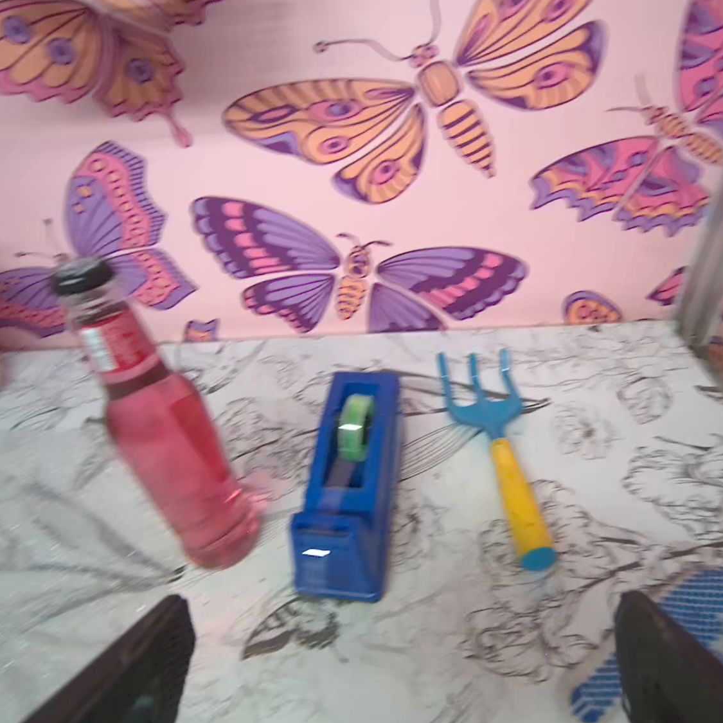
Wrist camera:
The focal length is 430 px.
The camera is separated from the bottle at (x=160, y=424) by 23.9 cm.
